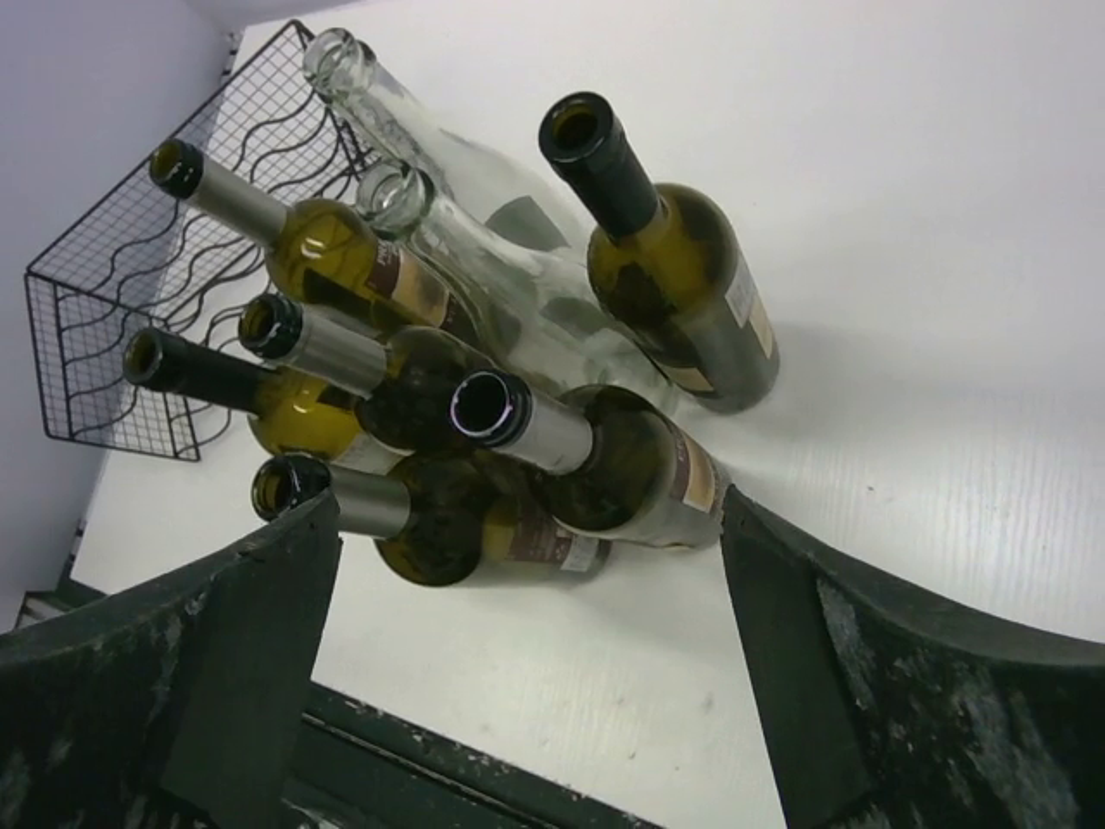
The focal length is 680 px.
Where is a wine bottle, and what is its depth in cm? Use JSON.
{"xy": [435, 513], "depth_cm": 32.8}
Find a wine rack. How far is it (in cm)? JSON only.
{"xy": [140, 263], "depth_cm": 83.2}
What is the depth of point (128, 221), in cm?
81.7
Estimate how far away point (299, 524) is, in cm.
12.6
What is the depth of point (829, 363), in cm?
46.8
